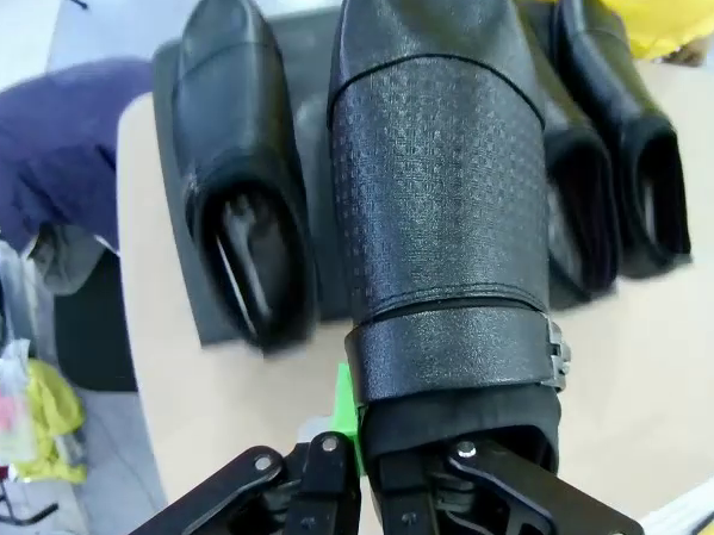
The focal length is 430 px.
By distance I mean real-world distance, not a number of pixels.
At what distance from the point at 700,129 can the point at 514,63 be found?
1.833ft

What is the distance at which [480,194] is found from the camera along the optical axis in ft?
0.378

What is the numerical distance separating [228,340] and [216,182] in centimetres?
15.8

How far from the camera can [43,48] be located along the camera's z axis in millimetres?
1380

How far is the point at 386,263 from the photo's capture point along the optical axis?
4.61 inches

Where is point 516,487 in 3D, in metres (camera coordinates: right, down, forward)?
(0.035, 0.049, 0.083)

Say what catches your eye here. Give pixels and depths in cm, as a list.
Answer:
- held shoe (441, 180): 11.5 cm
- stand (306, 49): 31.2 cm

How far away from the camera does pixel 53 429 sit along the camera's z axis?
108.6cm

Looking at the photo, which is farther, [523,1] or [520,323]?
[523,1]

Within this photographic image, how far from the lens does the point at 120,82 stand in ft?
1.871

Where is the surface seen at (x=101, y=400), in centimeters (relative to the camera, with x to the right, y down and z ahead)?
(-89.6, 46.4, 128.8)

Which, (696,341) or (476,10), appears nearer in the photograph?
(476,10)

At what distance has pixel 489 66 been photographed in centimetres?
12.0

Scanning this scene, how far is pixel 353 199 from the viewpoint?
12.5 cm

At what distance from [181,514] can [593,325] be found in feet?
1.478

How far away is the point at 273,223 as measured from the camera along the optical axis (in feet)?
0.822

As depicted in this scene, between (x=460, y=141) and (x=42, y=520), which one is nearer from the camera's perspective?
(x=460, y=141)

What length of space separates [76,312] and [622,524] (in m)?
1.092
